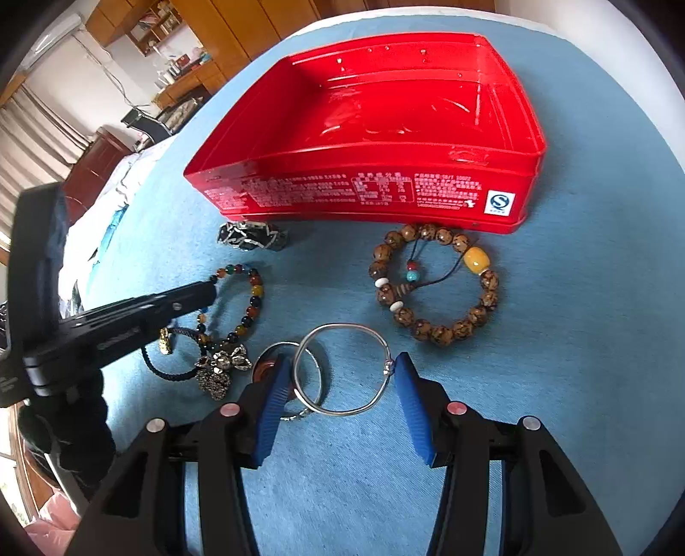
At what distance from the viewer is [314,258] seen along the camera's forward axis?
0.570 ft

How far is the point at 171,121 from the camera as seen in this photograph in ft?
4.960

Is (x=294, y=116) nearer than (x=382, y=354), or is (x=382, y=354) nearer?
(x=382, y=354)

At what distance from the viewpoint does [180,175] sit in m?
0.311

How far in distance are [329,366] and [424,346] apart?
0.177 feet

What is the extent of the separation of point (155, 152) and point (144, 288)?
200.3 centimetres

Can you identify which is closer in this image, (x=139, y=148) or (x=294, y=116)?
(x=294, y=116)

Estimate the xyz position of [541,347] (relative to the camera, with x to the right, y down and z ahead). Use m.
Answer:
(0.107, 0.031, 0.110)

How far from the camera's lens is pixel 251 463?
6.0cm

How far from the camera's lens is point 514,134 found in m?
0.131

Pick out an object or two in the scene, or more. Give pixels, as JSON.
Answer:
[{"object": "blue cloth", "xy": [577, 299]}]

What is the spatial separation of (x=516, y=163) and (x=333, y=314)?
12.9cm

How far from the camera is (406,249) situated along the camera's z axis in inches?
6.11

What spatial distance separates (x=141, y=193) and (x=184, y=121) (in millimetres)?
1967

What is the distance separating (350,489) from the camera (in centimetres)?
11.3

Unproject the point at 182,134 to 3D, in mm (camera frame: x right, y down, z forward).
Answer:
(-345, -337, 411)

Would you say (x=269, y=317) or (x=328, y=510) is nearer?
(x=328, y=510)

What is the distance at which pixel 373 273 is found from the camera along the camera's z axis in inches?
5.78
